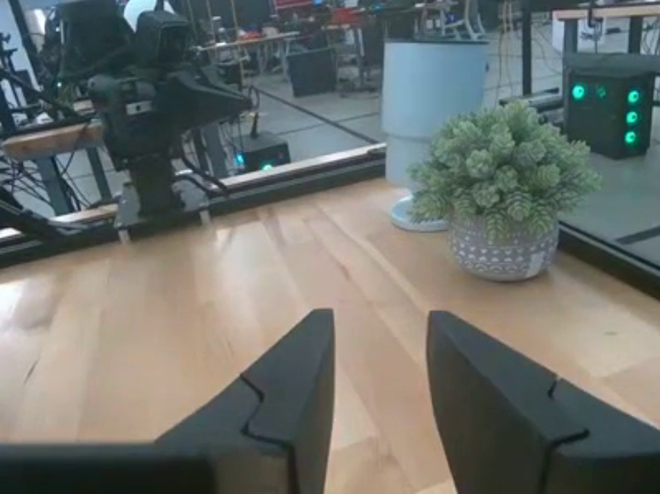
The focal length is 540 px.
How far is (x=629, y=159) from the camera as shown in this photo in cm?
333.7

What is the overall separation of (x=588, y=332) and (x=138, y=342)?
14.13 inches

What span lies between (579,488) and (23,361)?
507mm

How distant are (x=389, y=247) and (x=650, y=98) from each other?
3.451 metres

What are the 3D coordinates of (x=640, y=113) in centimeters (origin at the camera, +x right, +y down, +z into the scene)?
(194.2, -83.6, 329.7)

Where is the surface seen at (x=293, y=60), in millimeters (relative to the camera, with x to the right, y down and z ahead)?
(-306, -1593, 4573)

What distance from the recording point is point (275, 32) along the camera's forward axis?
4.467 meters

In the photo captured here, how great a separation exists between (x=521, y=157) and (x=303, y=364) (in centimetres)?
36.9

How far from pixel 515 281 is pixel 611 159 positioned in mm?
3384

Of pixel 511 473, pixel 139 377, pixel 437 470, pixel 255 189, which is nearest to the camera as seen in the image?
pixel 511 473

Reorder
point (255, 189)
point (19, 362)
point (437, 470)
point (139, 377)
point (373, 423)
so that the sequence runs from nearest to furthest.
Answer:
point (437, 470), point (373, 423), point (139, 377), point (19, 362), point (255, 189)

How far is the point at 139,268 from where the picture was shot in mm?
615

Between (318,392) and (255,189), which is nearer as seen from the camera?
(318,392)

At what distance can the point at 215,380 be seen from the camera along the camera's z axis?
392 millimetres

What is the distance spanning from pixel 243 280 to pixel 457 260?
21.3 cm

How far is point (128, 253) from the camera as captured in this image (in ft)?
2.185

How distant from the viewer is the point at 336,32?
4.545 meters

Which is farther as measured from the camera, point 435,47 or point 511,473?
point 435,47

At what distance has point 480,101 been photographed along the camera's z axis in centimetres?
55.5

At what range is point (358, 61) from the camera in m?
4.639

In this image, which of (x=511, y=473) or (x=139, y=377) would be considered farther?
(x=139, y=377)

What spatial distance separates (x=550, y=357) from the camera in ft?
1.170

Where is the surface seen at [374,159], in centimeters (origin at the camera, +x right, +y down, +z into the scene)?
(7.0, -13.7, 83.8)
